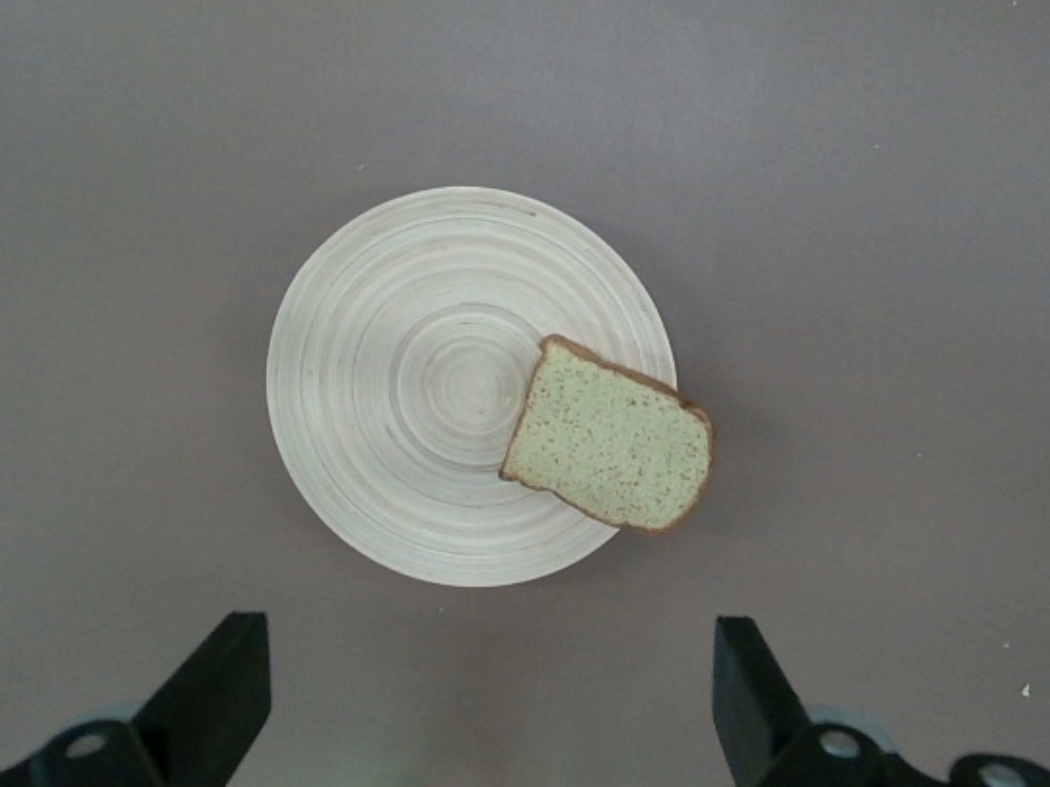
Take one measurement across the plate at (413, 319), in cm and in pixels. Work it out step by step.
Real size: about 29.5 cm
Opposite edges: (389, 566), (534, 201)
Apparent size = sqrt((534 - 389)^2 + (566 - 201)^2) = 393 px
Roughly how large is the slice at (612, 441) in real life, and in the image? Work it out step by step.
Real size: about 13.7 cm
Opposite edges: (526, 405), (705, 481)
Apparent size = sqrt((705 - 526)^2 + (481 - 405)^2) = 194 px
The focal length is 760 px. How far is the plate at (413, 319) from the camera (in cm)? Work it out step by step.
Depth = focal length * real size / apparent size = 760 * 29.5 / 393 = 57.0 cm
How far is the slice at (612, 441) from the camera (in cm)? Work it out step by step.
Depth = focal length * real size / apparent size = 760 * 13.7 / 194 = 53.7 cm
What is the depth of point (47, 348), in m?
0.592
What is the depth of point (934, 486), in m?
0.577
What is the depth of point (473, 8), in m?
0.526
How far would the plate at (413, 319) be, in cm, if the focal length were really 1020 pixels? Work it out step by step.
Depth = focal length * real size / apparent size = 1020 * 29.5 / 393 = 76.6 cm
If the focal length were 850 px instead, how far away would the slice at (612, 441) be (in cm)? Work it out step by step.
Depth = focal length * real size / apparent size = 850 * 13.7 / 194 = 60.0 cm
